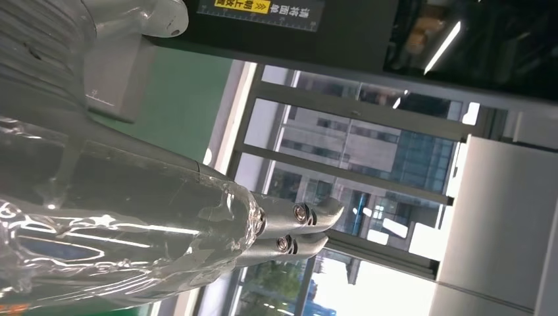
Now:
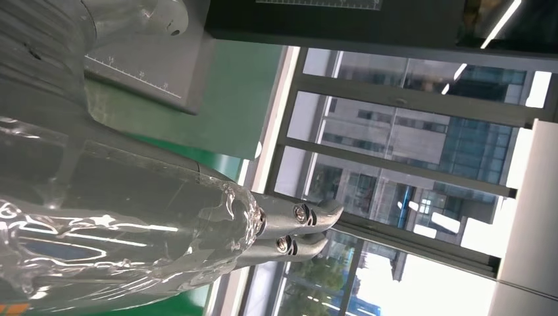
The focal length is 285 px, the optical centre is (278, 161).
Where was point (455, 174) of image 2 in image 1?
[404, 183]
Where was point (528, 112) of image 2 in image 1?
[463, 128]
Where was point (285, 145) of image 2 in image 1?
[241, 152]
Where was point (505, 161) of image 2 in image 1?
[448, 171]
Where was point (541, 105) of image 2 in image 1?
[473, 122]
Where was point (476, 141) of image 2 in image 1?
[422, 152]
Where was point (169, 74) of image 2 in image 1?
[100, 80]
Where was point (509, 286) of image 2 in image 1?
[446, 287]
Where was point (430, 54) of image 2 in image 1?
[363, 78]
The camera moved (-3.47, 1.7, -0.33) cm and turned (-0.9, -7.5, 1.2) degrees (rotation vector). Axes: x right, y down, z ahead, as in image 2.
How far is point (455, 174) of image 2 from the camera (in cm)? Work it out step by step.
Match in image 1: (404, 183)
Lens distortion: small
Without the rotation = (404, 183) rotated by (0.9, 7.5, -1.2) degrees = (452, 177)
Parallax in x = 452 - 455 = -3 px, too small to triangulate
Depth ~ 208.9 cm
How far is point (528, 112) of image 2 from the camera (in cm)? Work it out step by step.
Match in image 1: (463, 128)
Lens distortion: small
Without the rotation = (463, 128) rotated by (0.9, 7.5, -1.2) degrees = (521, 115)
Parallax in x = 521 - 528 = -7 px, too small to triangulate
Depth ~ 191.7 cm
